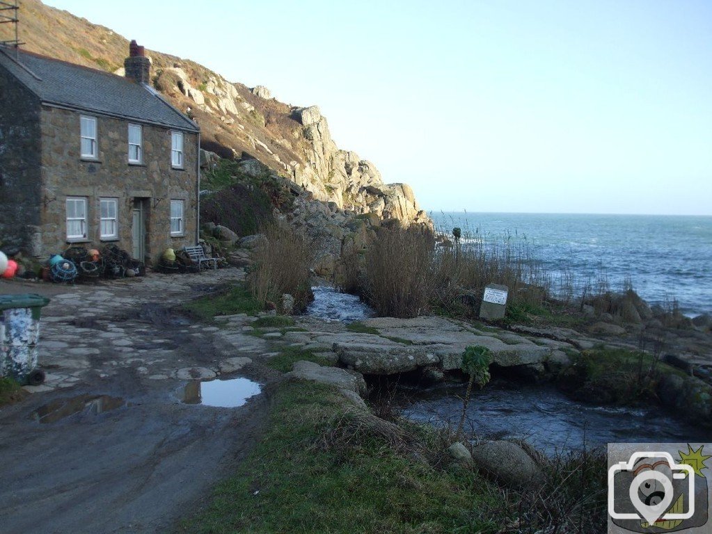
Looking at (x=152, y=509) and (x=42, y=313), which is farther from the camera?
(x=42, y=313)

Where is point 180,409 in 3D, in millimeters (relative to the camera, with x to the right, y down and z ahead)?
(-1914, 1561, 6262)

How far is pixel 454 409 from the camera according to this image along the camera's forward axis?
785 cm

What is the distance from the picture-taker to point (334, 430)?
484 centimetres

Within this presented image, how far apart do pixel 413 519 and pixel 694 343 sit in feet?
38.2

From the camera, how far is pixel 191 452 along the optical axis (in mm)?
5191

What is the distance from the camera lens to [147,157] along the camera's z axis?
18281 millimetres

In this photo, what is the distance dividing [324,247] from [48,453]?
1463 cm

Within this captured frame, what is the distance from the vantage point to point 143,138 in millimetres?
18109

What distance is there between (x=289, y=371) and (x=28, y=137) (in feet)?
38.5

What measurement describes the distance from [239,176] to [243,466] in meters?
23.8

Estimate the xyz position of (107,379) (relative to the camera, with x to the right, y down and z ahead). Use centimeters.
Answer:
(-309, 141, 714)

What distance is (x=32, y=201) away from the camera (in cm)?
1505

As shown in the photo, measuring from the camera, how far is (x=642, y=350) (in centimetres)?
930

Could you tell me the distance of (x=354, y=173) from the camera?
57.1 metres

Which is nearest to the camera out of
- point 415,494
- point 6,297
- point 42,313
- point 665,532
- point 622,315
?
point 665,532

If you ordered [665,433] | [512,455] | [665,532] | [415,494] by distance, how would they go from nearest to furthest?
[665,532]
[415,494]
[512,455]
[665,433]

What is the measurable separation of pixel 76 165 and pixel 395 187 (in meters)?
37.1

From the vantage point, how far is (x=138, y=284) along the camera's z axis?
15.5 metres

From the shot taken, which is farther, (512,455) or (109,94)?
(109,94)

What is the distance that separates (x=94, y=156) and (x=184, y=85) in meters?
24.7

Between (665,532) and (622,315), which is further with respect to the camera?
(622,315)

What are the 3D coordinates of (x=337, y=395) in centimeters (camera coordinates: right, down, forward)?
(-21, 142, 629)
